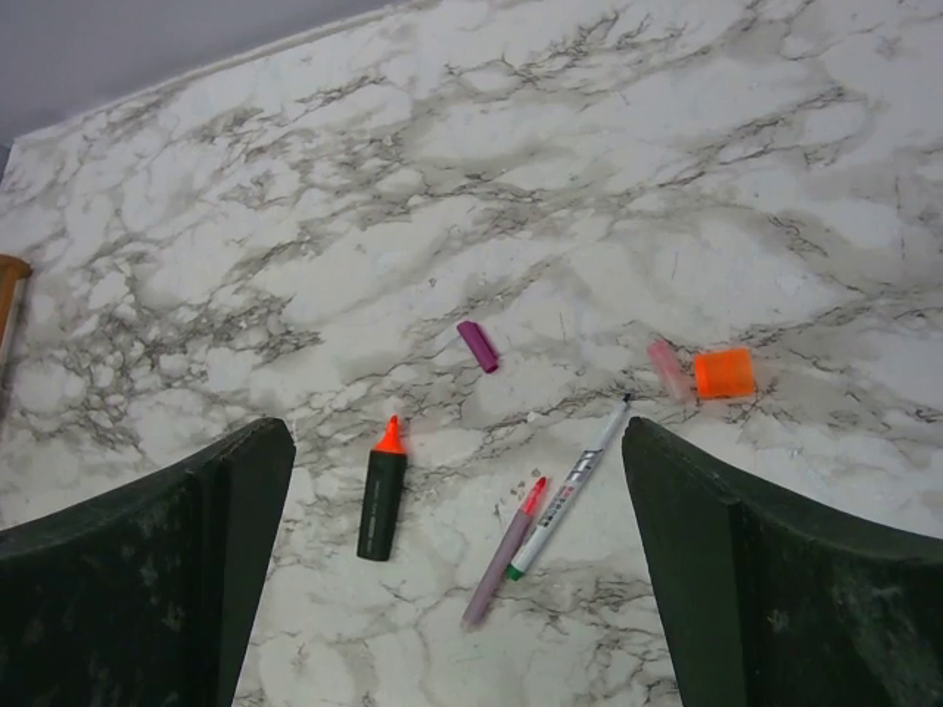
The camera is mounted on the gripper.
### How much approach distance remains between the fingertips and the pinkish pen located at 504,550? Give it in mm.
Roughly 59 millimeters.

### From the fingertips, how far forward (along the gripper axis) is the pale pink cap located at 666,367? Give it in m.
Roughly 0.14 meters.

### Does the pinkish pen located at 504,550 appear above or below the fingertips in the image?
In the image, the pinkish pen located at 504,550 is below the fingertips.

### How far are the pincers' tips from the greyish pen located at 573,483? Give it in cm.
Roughly 22 centimeters.

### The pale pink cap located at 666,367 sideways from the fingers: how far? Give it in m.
0.12 meters to the right.

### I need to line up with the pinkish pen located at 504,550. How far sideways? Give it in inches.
1 inch to the right.

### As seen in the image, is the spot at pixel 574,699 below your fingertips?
Yes.

